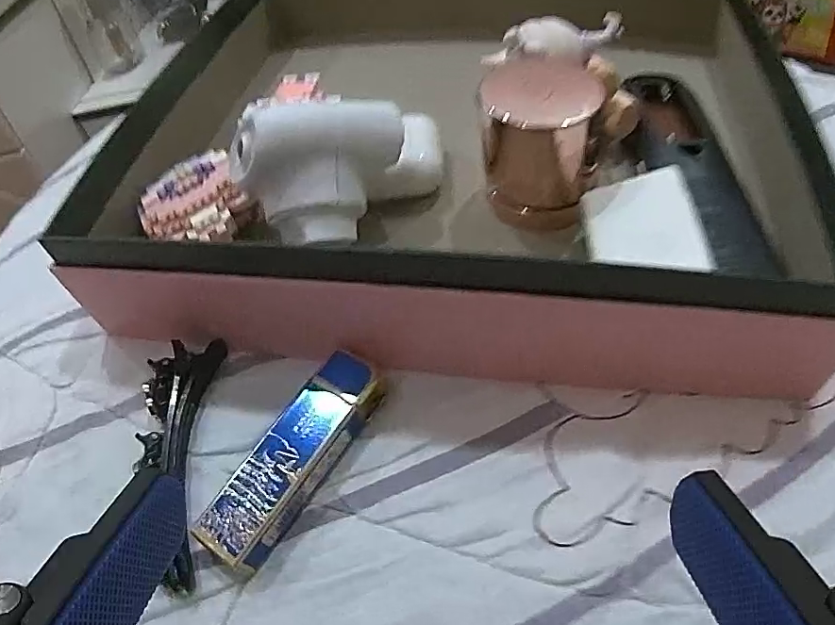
distance between the rose-gold mug at pixel (544, 147) and the pink box at pixel (464, 331): 7.1 centimeters
estimated width of the blue foil box at pixel (290, 468): 2.4 centimeters
3D distance between the white massage gun at pixel (313, 166) and the white card at pixel (648, 232): 11.7 centimeters
the black hair clip depth (from camera): 19.5 centimeters
camera range to the rose-gold mug: 19.1 centimeters
nearer to lens (the blue foil box at pixel (290, 468) / the dark brush): The blue foil box
